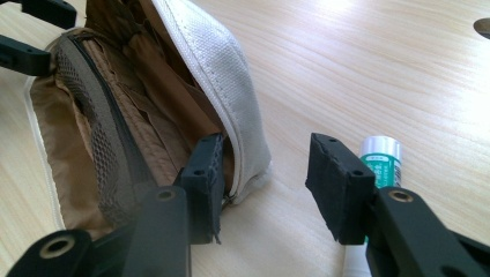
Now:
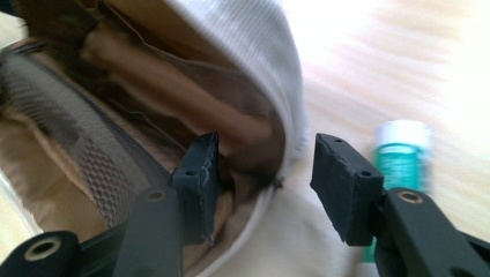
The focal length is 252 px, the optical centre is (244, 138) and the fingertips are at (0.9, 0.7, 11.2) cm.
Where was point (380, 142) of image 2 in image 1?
[363, 152]
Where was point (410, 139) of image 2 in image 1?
[386, 150]
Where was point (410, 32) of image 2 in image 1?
[392, 65]
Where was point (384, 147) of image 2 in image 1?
[366, 156]
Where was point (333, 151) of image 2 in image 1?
[327, 151]
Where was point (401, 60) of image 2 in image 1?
[384, 87]
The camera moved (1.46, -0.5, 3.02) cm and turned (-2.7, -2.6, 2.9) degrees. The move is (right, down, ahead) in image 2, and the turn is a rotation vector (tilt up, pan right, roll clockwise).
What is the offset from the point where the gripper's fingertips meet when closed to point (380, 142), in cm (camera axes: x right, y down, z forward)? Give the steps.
Same point in image 1: (363, 152)
Lens distortion: small
With the camera's turn undone = (363, 152) rotated by (2.7, 2.6, -2.9) degrees = (377, 134)
Shift in y = 134 − 142 = -8 px, too small to triangulate
Depth by eye ≈ 13.9 cm
Right of the camera = (x − centre x) × depth ÷ focal length = (380 − 244) × 13.9 ÷ 252 = 7.5 cm
Down from the camera = (y − centre y) × depth ÷ focal length = (142 − 138) × 13.9 ÷ 252 = 0.2 cm
From the fingertips = (right, down, depth) − fingertips = (7.5, 0.2, 13.9) − (0.9, 0.7, 11.2) = (6.6, -0.5, 2.7) cm
Between the fingers? no
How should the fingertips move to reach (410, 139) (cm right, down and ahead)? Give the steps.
Same point in image 1: (386, 150)
Lens distortion: small
With the camera's turn undone = (386, 150) rotated by (2.7, 2.6, -2.9) degrees = (402, 131)
Shift in x = 402 − 410 = -8 px, too small to triangulate
Depth by eye ≈ 12.9 cm
Right of the camera = (x − centre x) × depth ÷ focal length = (410 − 244) × 12.9 ÷ 252 = 8.5 cm
Down from the camera = (y − centre y) × depth ÷ focal length = (139 − 138) × 12.9 ÷ 252 = 0.1 cm
From the fingertips = (right, down, depth) − fingertips = (8.5, 0.1, 12.9) − (0.9, 0.7, 11.2) = (7.6, -0.6, 1.7) cm
Between the fingers? no
